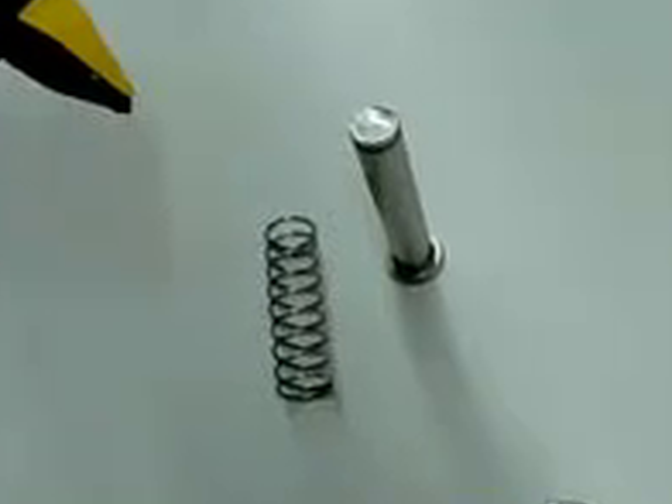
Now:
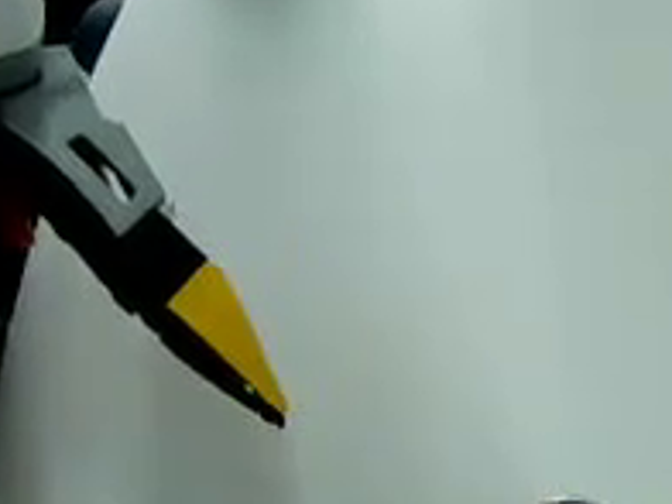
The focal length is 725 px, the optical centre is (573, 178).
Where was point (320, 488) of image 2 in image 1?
[195, 205]
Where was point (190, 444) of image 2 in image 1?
[77, 205]
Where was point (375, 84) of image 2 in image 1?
out of view
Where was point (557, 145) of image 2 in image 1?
out of view
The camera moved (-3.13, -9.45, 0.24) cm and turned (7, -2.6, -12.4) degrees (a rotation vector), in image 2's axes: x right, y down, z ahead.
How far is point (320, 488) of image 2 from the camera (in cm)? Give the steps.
Match in image 1: (195, 205)
Lens distortion: too large to triangulate
Estimated depth ≈ 21.7 cm
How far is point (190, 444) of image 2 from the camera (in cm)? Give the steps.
Match in image 1: (77, 205)
Lens distortion: too large to triangulate
Estimated depth ≈ 21.8 cm
